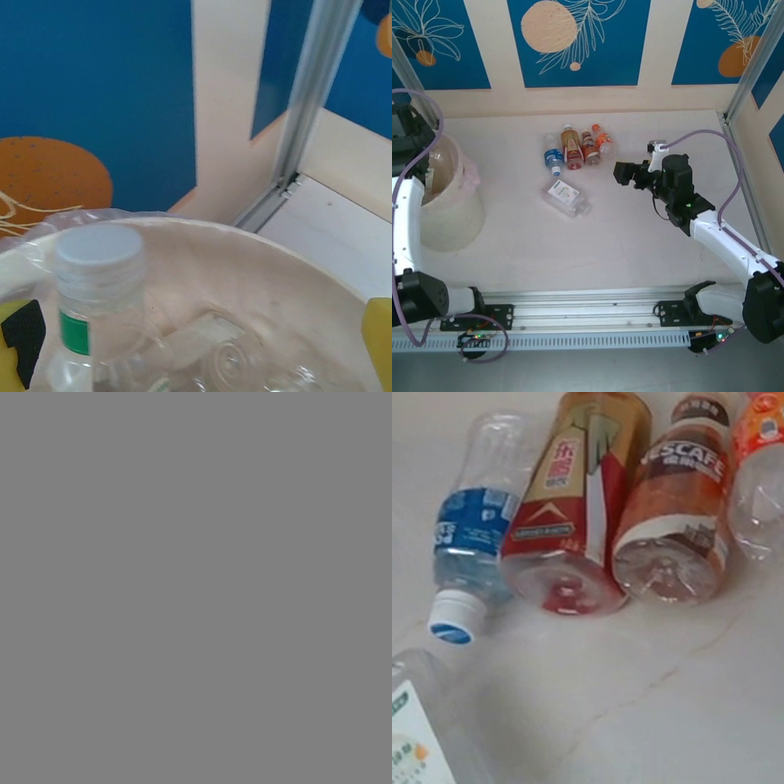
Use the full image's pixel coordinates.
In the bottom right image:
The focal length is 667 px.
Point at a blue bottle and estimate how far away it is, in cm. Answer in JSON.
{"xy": [472, 523], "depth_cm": 39.4}
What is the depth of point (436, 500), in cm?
52.6
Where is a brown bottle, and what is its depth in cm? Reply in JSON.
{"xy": [675, 509], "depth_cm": 33.0}
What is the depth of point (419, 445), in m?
0.591
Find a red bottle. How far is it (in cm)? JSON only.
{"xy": [573, 496], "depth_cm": 36.2}
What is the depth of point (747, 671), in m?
0.326
